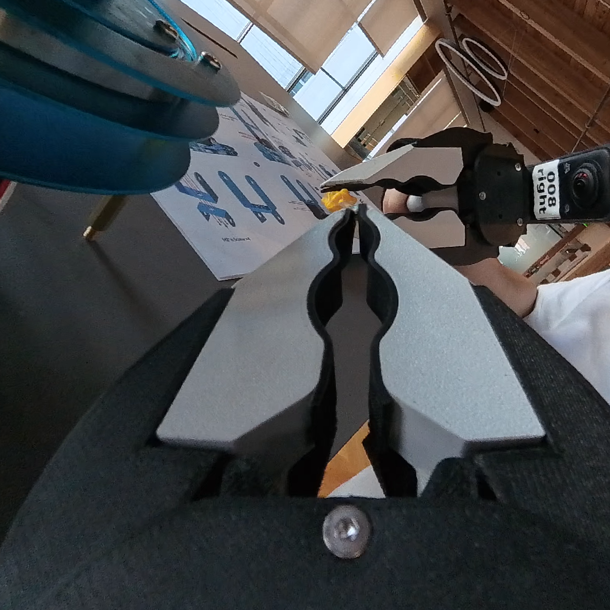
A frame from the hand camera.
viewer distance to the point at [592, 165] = 20.4 centimeters
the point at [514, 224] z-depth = 27.2 centimeters
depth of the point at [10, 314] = 11.9 centimeters
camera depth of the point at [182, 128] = 9.9 centimeters
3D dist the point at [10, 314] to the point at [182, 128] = 6.7 centimeters
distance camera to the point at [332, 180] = 22.5 centimeters
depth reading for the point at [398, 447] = 7.9 centimeters
